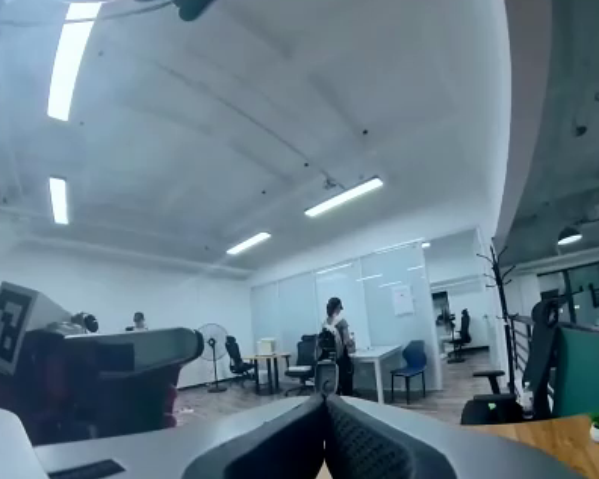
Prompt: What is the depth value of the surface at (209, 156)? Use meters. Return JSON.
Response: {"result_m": 3.639}

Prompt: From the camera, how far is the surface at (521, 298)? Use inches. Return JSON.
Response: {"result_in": 160.7}

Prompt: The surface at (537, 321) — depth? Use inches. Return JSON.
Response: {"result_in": 37.7}

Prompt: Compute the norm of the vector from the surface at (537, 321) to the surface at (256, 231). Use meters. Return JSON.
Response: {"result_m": 5.784}

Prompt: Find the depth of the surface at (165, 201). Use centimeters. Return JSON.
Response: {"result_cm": 457.4}

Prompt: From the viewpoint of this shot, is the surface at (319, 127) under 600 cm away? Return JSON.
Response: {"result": true}

